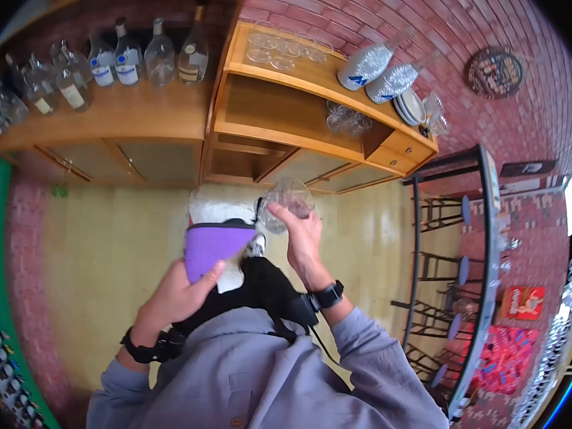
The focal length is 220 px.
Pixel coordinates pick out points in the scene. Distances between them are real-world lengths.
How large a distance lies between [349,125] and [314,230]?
60.1 cm

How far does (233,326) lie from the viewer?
1.150ft

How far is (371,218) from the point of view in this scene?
69.73 inches

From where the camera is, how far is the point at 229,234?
11.46 inches

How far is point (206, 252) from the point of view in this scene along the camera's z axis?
259 mm

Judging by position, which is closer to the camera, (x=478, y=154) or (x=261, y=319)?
(x=261, y=319)

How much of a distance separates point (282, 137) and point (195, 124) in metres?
0.280

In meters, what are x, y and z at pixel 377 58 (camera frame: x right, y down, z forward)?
(0.247, -0.416, 0.440)

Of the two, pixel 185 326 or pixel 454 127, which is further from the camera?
pixel 454 127

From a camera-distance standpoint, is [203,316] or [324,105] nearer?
[203,316]

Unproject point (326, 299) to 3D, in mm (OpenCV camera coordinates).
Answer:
(69, 142, 345)

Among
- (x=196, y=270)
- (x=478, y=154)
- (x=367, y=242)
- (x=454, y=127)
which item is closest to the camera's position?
(x=196, y=270)

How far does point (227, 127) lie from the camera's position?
2.048 feet

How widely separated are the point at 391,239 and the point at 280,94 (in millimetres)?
1658

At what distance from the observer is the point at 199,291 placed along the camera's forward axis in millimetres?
240

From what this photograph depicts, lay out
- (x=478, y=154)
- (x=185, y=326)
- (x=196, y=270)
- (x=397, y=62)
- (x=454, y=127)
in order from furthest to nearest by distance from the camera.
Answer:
(x=478, y=154), (x=454, y=127), (x=397, y=62), (x=185, y=326), (x=196, y=270)

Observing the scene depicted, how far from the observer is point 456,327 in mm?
1492

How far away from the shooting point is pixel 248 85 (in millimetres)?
655

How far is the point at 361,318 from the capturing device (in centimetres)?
33.8

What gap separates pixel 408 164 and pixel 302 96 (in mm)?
558

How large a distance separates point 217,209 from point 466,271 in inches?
84.65

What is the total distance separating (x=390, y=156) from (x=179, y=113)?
2.650 ft

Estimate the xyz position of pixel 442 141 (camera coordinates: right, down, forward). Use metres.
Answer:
(0.958, -0.453, 1.043)
